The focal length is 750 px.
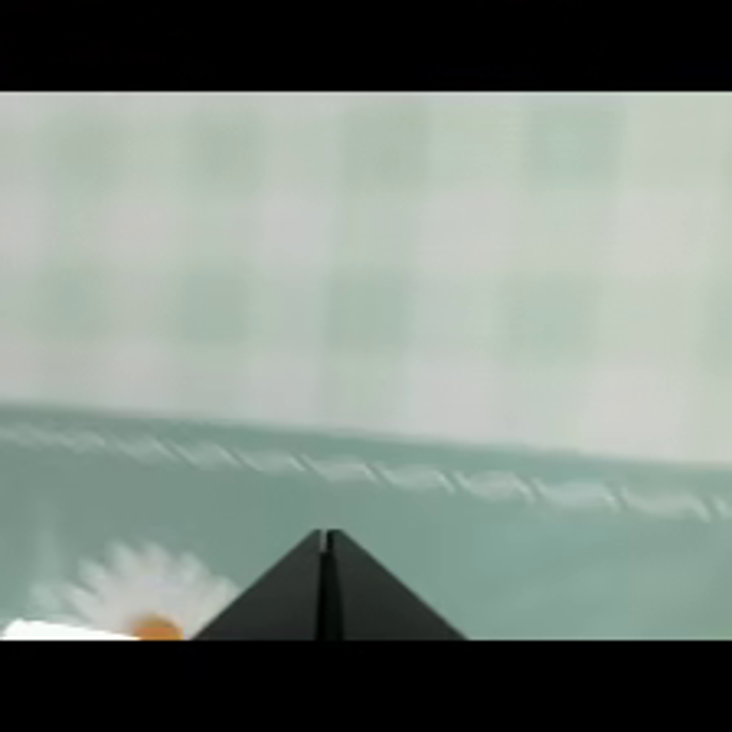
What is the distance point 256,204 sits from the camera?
35.4 cm

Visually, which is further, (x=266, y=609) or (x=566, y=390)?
(x=566, y=390)

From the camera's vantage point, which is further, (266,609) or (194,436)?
(194,436)

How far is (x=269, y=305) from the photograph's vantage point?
1.183 feet

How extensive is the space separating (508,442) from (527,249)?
0.279 feet

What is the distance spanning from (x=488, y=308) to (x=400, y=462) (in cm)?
8.1

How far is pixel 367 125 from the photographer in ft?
1.080

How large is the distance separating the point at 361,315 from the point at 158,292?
105 millimetres

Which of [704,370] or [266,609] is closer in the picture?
[266,609]

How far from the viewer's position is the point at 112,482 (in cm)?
40.0

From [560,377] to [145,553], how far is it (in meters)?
0.231

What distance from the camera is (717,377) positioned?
30.8 cm

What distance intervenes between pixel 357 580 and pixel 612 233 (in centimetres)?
21.9

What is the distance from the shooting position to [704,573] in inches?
12.60

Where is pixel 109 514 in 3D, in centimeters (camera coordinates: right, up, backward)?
(-11.2, -5.8, -40.4)

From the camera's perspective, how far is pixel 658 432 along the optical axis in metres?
0.316

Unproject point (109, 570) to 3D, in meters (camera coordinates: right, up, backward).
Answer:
(-0.114, -0.090, -0.410)

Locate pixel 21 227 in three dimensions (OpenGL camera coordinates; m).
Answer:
(-0.154, 0.093, -0.390)

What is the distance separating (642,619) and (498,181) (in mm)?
202

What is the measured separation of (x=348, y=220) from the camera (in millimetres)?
343

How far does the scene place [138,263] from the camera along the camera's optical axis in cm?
37.5
